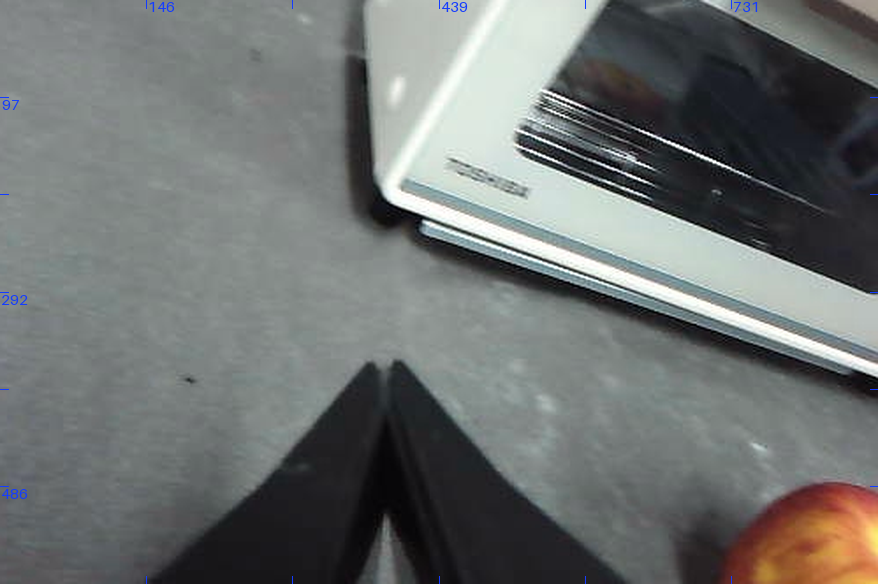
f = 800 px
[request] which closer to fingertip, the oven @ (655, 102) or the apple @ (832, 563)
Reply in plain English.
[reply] The hand is nearer to either the oven @ (655, 102) or the apple @ (832, 563), and that one is the apple.
